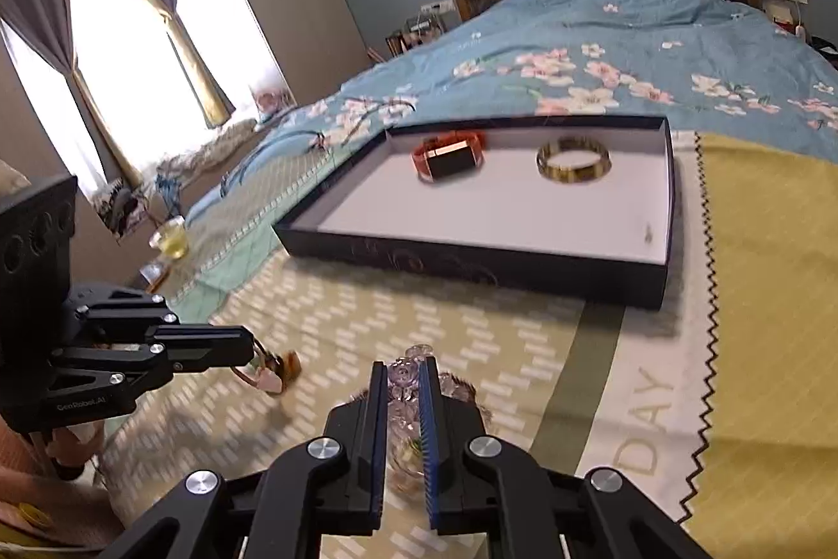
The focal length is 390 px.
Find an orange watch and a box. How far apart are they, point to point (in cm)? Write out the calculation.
Orange watch: pixel (449, 155), depth ≈ 33.6 cm
Box: pixel (502, 224), depth ≈ 27.1 cm
Offset across the image ≈ 7.6 cm
Depth offset = 33.6 − 27.1 = 6.5 cm
Distance = √(offset across the image² + depth offset²) = √(7.6² + 6.5²) = 10.0 cm
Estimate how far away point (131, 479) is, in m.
0.201
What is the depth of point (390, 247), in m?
0.257
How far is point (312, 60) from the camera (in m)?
2.442
